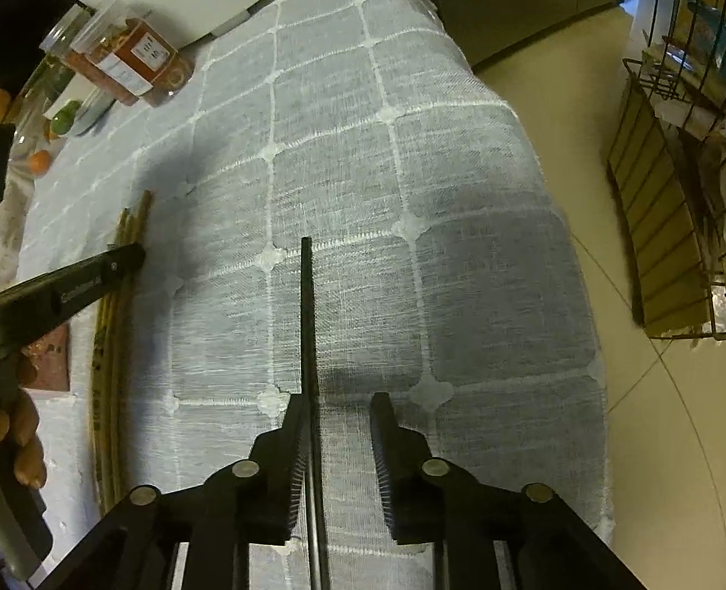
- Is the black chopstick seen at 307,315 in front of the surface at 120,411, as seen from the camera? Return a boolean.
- True
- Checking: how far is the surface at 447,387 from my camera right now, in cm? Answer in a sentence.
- It's about 12.6 cm away.
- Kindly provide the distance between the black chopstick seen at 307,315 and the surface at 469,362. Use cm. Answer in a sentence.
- It comes to 7.3 cm.
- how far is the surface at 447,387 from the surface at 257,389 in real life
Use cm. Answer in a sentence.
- It's about 8.7 cm.
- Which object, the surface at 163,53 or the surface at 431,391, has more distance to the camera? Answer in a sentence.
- The farther one is the surface at 163,53.
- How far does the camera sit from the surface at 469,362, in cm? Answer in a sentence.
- I'd say 12.5 cm.
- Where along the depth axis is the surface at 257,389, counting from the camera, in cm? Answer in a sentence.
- I'd say 15.2 cm.
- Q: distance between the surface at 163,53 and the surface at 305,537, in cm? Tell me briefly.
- Straight line: 36.6 cm.
